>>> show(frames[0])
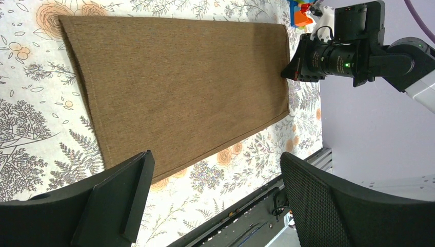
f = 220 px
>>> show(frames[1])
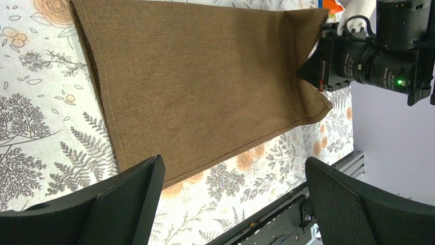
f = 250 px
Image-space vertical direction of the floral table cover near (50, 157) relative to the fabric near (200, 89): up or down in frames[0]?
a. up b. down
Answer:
b
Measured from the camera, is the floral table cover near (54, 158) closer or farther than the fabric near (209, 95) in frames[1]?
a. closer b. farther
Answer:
a
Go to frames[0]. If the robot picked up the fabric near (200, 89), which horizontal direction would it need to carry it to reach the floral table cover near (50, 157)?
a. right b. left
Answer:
b
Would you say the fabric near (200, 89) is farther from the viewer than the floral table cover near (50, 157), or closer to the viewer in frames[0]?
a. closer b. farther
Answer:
b
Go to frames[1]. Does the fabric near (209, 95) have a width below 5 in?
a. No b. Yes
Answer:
a
